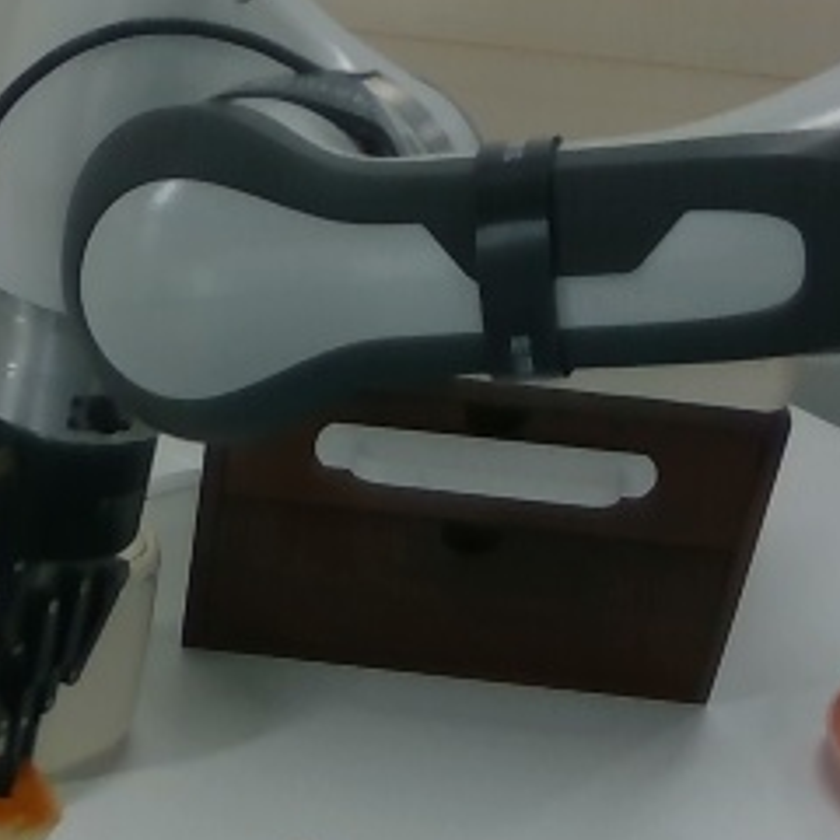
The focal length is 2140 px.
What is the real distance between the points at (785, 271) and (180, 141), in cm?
17.7
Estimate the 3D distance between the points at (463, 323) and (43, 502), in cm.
22.9
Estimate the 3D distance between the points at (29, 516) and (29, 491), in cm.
1.0
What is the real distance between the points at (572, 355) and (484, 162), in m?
0.06
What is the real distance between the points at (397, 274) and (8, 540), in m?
0.24
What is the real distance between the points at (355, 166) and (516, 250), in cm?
5.5
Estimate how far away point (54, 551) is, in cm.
80.9
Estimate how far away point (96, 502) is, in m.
0.80
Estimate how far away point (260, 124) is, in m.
0.64
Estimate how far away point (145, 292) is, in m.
0.63
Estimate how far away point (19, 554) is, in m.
0.81
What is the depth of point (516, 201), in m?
0.59
